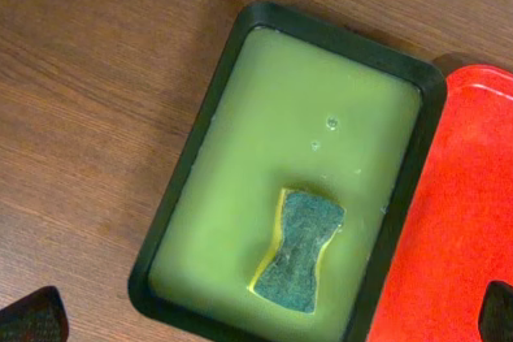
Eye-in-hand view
Moving straight along its axis, the tool tip reaches the level of the dark green tray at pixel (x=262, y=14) after 313 mm.
To be in line with the dark green tray, the fingertips should slide 12 mm to the left.
From the fingertips, the distance to the sponge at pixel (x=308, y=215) comes to 258 mm.
In the wrist camera image, the vertical offset of the dark green tray from the gripper's pointing line is 23 mm up.
